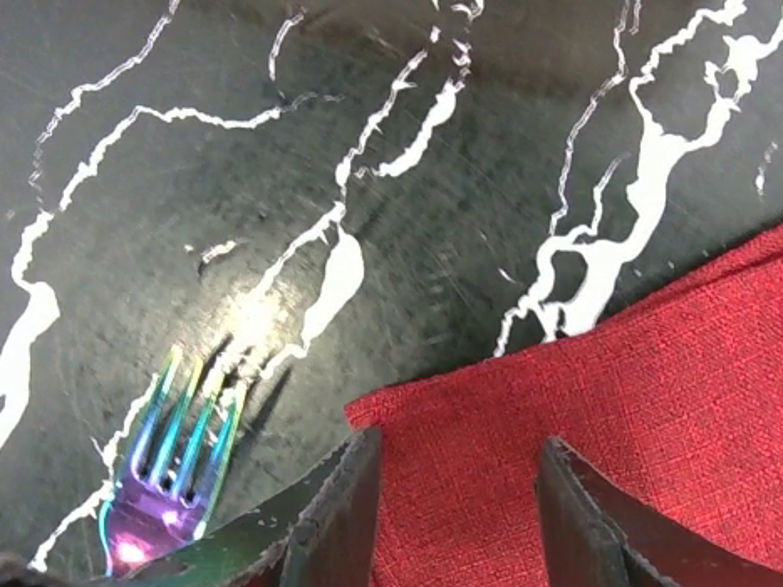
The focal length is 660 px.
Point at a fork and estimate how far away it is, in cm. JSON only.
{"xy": [166, 490], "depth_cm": 15.6}
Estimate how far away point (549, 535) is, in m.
0.13
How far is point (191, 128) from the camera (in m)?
0.15
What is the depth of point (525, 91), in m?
0.15
